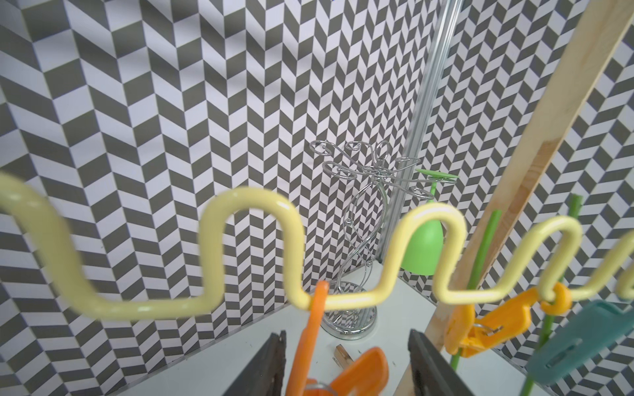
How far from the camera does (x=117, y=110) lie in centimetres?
22.5

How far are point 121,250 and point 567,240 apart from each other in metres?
0.409

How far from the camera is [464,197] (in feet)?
1.745

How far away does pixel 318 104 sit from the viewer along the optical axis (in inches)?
14.57

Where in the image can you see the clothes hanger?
[247,200]

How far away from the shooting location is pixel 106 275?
0.895 ft

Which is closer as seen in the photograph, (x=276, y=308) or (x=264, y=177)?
(x=264, y=177)

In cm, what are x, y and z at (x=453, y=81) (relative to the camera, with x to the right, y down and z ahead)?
(26.5, -27.6, 49.7)

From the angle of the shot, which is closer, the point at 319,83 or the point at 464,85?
the point at 319,83

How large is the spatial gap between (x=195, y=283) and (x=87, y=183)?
18.8 cm

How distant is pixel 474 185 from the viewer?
0.510 metres

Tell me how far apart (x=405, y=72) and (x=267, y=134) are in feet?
1.066

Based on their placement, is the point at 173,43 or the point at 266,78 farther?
the point at 266,78

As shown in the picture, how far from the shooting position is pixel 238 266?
0.398 metres

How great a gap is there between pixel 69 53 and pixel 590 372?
0.872 metres

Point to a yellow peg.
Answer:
(490, 322)

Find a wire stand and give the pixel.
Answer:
[347, 322]

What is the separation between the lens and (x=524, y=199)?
0.168 m

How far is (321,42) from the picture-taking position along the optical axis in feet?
1.078

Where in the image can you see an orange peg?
[360, 371]

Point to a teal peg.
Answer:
(579, 339)

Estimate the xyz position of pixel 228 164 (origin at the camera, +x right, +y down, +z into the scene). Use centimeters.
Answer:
(-15.3, -6.3, 31.7)
